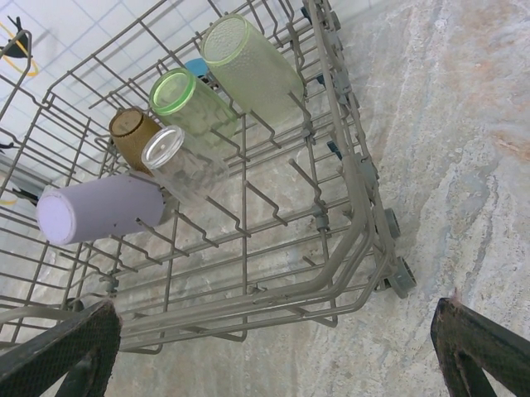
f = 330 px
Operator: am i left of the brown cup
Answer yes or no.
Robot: no
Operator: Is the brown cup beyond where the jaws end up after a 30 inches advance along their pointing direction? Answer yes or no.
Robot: no
